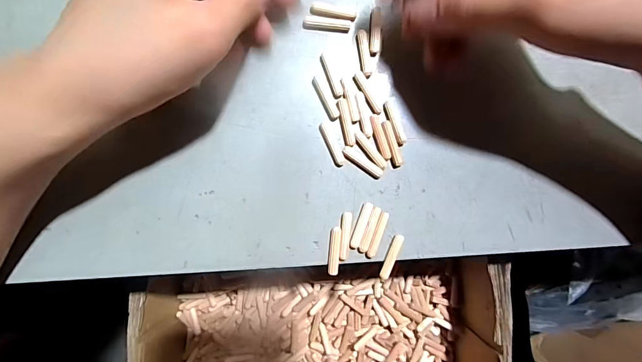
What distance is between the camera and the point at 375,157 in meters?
0.23

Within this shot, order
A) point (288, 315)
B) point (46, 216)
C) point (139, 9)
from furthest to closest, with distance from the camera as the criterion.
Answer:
1. point (288, 315)
2. point (46, 216)
3. point (139, 9)

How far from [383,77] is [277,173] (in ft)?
0.30

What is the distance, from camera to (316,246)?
0.760ft

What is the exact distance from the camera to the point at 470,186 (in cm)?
24.1

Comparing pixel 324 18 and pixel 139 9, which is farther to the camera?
pixel 324 18

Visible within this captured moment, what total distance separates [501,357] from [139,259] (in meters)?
0.28

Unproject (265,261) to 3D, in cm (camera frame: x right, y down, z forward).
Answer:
(-3.5, 5.0, 22.9)

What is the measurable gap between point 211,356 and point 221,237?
0.20 meters

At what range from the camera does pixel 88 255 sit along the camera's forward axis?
217 millimetres

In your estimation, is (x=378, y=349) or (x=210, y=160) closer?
(x=210, y=160)

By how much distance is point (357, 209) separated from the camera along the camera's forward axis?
0.762ft

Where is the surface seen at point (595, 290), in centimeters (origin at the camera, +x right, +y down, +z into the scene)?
(44.5, 17.7, 60.3)

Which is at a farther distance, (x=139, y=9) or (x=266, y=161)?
(x=266, y=161)

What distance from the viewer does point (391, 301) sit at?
0.34m

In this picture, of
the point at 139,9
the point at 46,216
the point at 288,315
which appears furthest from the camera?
the point at 288,315

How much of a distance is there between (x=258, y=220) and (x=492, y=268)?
0.634ft

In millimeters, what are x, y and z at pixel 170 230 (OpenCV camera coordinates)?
(-93, 31, 223)

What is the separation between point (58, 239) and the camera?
0.22 m

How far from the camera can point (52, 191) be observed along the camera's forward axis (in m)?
0.20

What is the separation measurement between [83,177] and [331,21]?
178 millimetres

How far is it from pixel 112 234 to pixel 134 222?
0.01m

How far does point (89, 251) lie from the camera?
0.22m
